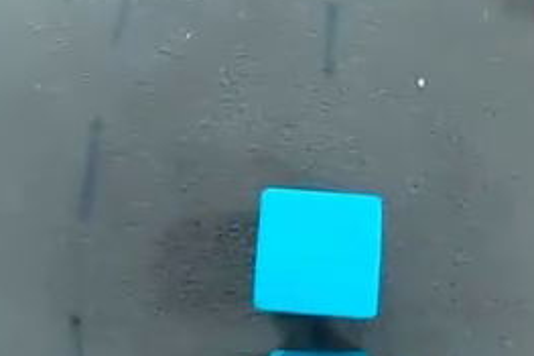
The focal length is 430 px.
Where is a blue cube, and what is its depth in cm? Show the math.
Location: (321, 239)
Endpoints: (256, 248), (379, 257)
Apparent size = sqrt((379 - 256)^2 + (257 - 248)^2) = 123 px
Physical size ≈ 3.0 cm
Distance = focal length * physical size / apparent size = 430 * 3.0 / 123 = 10.5 cm
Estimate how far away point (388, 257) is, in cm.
13.2
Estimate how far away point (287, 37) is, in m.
0.139
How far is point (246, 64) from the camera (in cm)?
13.8
